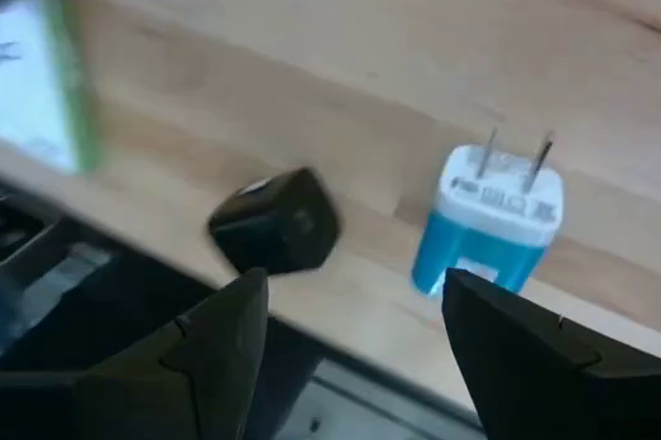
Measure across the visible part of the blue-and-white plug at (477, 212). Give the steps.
Physical size ≈ 3.3 cm
Edge pixels: (433, 199), (554, 236)
Apparent size = √((554 − 433)² + (236 − 199)²) = 127 px
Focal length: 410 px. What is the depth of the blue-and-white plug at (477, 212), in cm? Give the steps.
Distance from the camera = focal length × physical size / apparent size = 410 × 3.3 / 127 = 10.7 cm
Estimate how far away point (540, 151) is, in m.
0.122
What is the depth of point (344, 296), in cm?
20.1
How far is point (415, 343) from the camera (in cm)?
19.9
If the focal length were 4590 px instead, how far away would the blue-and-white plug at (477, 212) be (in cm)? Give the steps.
Distance from the camera = focal length × physical size / apparent size = 4590 × 3.3 / 127 = 119.3 cm
